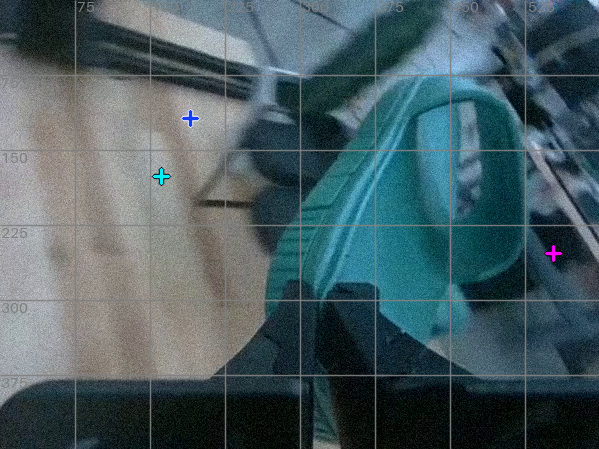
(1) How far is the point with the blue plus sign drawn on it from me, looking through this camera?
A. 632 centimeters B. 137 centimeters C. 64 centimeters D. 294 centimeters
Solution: C. 64 centimeters
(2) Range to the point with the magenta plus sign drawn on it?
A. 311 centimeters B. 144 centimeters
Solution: A. 311 centimeters
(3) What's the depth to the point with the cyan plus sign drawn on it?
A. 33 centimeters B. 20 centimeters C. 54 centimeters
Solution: C. 54 centimeters
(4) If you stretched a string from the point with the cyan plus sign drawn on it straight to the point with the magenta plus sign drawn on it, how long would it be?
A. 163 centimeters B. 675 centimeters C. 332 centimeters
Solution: C. 332 centimeters
